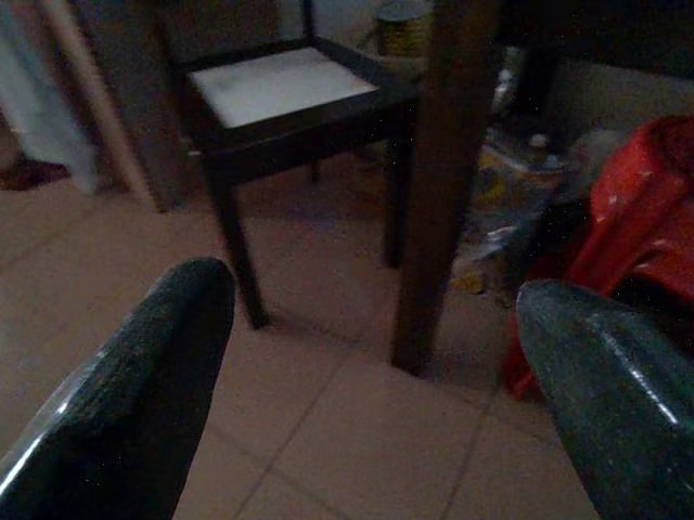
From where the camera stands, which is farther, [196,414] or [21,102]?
[21,102]

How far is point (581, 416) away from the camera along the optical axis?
75mm

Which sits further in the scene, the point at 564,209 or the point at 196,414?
the point at 564,209

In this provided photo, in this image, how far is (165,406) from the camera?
6.5cm

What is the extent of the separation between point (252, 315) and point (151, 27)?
589 millimetres

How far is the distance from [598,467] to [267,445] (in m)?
0.78

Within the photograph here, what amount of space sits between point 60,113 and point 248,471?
0.93 metres

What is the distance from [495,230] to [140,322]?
0.86 metres

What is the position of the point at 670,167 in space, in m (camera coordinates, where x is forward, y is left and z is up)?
(0.496, -0.364, 0.104)

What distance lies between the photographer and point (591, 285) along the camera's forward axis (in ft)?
1.87

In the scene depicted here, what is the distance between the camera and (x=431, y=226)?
21.97 inches

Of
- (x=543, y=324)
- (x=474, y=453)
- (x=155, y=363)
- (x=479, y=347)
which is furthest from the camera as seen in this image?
(x=479, y=347)

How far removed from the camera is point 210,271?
0.09m

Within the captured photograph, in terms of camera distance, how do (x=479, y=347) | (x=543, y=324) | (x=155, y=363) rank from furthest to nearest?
(x=479, y=347)
(x=543, y=324)
(x=155, y=363)

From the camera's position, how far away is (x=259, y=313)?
904mm

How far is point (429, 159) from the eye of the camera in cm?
47.7

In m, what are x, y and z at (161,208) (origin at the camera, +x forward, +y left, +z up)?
(1.205, 0.518, 0.139)

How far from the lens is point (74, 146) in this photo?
1105 mm

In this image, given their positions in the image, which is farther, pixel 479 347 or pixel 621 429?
pixel 479 347

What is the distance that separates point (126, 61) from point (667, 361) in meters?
1.10

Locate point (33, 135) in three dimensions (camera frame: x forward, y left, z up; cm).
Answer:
(104.5, 75.6, 29.4)

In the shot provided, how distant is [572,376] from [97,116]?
123.3 centimetres

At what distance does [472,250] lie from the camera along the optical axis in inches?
35.93
